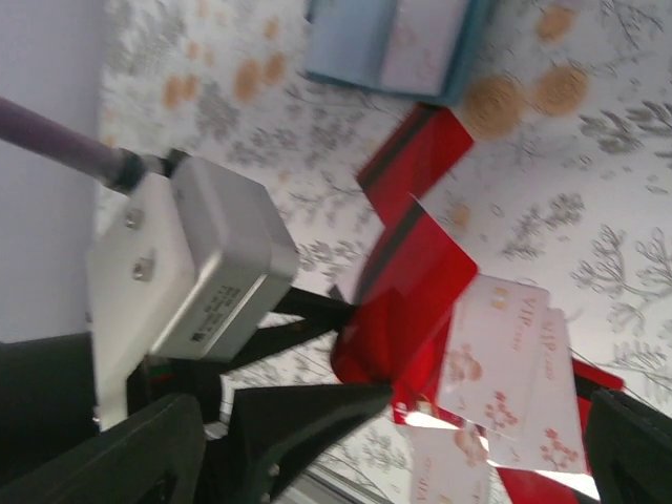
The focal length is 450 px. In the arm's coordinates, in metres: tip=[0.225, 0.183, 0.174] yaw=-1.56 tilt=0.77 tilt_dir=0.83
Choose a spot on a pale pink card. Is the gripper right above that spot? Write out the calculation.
Pale pink card: pixel (546, 450)
Spot straight below the gripper: (597, 334)
Error right in the picture ≈ -0.028 m
Error up in the picture ≈ -0.065 m
Picture right, in the arm's axes = (cos(yaw), sin(yaw)) = (cos(-1.56), sin(-1.56)) = (0.011, -1.000)
Picture up, in the arm's axes = (-sin(yaw), cos(yaw)) = (1.000, 0.011)
Move = error right × picture right + error up × picture up = -0.028 × (0.011, -1.000) + (-0.065) × (1.000, 0.011) = (-0.065, 0.027) m
Target = tip + move = (0.225, 0.183) + (-0.065, 0.027) = (0.160, 0.210) m
Length of the move = √((-0.065)² + 0.027²) = 0.070 m
Lined up (within 0.02 m)? 0.070 ≥ 0.02, so no
